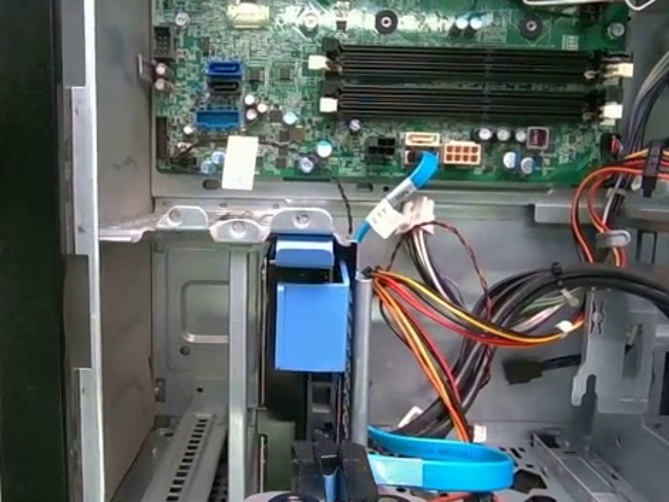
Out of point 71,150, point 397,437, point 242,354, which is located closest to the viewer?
point 71,150

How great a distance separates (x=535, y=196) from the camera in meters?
0.317

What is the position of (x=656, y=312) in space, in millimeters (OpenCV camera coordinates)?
(151, 29, 275)

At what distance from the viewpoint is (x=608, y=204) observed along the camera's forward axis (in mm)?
298

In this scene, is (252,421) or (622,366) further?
(622,366)

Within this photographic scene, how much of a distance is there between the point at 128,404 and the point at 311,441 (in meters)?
0.126

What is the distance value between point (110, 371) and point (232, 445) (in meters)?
0.087

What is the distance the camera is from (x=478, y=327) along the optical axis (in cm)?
25.2

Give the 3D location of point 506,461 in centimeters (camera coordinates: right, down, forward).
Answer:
(5.2, 6.4, 17.4)

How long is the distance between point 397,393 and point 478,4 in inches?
8.48

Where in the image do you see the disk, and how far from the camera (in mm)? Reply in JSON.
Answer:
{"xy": [312, 307], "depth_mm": 164}

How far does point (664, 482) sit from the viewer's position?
26.9cm

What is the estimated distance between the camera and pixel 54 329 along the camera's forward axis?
0.470ft

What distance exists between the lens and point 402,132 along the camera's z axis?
0.298 metres

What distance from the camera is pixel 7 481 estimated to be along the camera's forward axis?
0.481 ft

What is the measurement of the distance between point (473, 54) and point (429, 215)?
0.279 feet

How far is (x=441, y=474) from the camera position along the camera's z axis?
162 millimetres

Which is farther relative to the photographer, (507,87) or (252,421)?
(507,87)

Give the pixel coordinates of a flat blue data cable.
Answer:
(441, 468)
